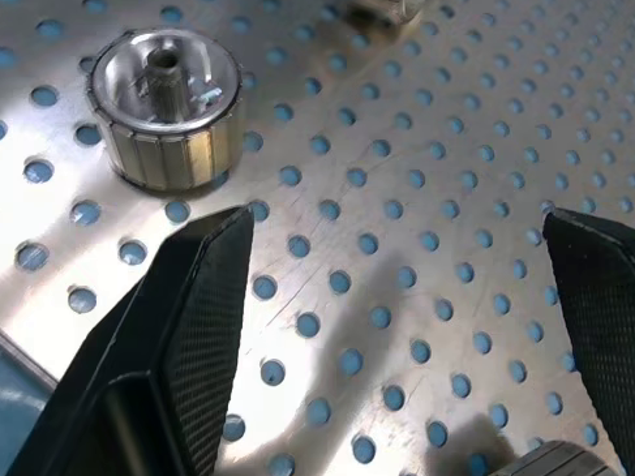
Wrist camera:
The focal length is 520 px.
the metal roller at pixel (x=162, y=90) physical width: 3.4 centimetres
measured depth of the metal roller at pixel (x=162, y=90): 11.8 centimetres
